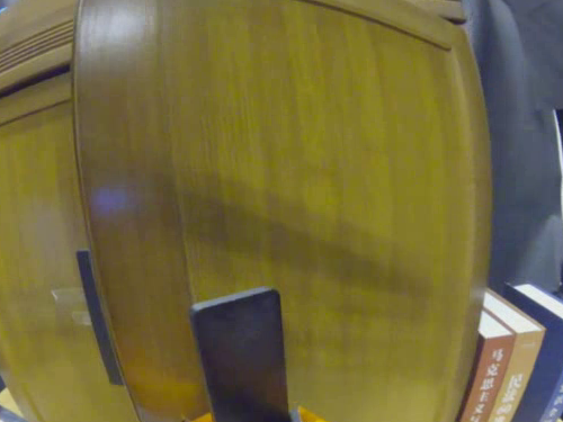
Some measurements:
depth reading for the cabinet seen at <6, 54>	27.5 centimetres
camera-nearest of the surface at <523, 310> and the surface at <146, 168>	the surface at <146, 168>
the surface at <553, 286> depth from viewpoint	85.6 centimetres
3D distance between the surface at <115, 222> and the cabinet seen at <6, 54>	34.5 centimetres
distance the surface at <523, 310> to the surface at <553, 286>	68.4 centimetres
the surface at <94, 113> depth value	12.3 centimetres
